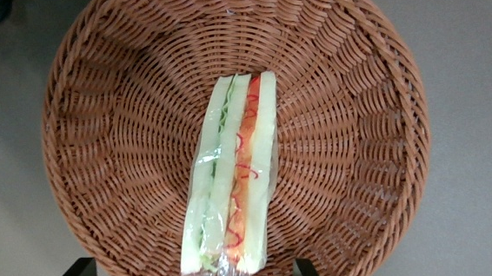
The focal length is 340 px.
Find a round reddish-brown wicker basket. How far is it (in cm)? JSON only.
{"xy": [124, 102], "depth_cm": 29.5}
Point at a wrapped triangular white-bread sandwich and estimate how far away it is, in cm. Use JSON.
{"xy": [232, 180], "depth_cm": 21.2}
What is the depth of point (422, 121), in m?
0.227
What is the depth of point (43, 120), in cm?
26.5
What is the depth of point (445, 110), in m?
0.276
